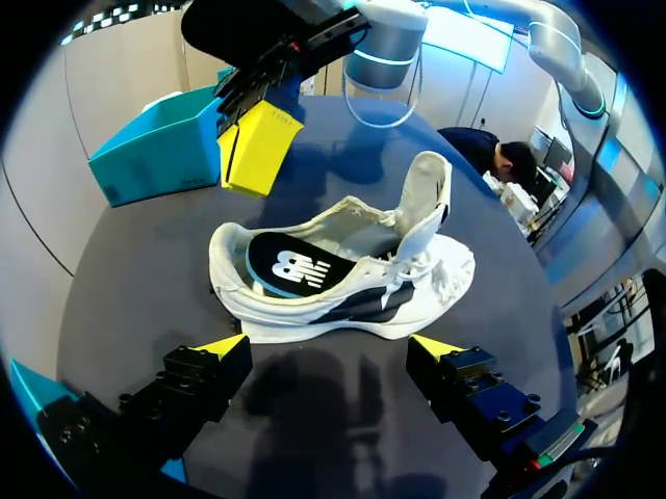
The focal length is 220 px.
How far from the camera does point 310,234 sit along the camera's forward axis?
194mm

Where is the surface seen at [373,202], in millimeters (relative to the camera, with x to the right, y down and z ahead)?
(70, -87, 352)

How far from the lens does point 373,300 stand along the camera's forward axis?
17.9 cm

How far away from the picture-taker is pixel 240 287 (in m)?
0.15

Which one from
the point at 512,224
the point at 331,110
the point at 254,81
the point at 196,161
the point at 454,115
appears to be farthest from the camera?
the point at 454,115

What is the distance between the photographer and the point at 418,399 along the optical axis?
18.3cm

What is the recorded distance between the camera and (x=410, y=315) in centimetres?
20.0

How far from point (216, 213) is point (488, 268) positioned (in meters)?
0.45

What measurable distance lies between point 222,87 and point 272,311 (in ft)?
0.58

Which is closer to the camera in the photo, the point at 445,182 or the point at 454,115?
the point at 445,182

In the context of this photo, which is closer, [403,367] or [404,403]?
[404,403]

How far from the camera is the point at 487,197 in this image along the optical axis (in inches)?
16.47

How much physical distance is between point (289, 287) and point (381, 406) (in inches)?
6.08

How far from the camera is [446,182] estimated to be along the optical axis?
114mm

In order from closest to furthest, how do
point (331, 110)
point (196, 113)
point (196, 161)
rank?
point (196, 161) < point (196, 113) < point (331, 110)

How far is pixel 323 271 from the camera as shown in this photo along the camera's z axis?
183mm

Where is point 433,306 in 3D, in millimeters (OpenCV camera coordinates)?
(104, 52, 203)

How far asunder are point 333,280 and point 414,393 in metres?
0.15

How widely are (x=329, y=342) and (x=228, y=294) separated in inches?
4.66

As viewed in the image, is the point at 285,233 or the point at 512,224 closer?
the point at 285,233

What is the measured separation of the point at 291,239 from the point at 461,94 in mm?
2400

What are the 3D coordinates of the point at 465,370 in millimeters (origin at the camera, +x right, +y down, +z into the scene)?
(49, 42, 60)

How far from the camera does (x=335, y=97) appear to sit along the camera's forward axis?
0.76 meters
